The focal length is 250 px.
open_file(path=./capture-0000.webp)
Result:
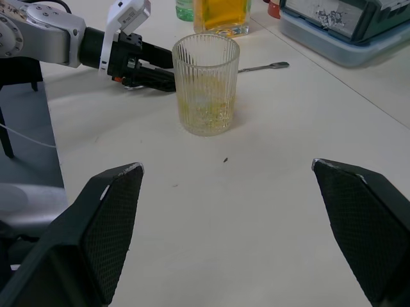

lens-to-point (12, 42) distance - 27.5 centimetres
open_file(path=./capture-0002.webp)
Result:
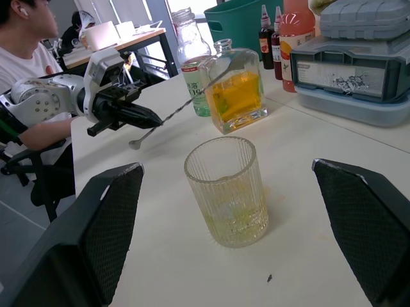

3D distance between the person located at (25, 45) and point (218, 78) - 91.2 centimetres
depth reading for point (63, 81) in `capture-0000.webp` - 35.6 centimetres
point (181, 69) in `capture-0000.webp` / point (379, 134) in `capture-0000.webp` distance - 24.7 centimetres
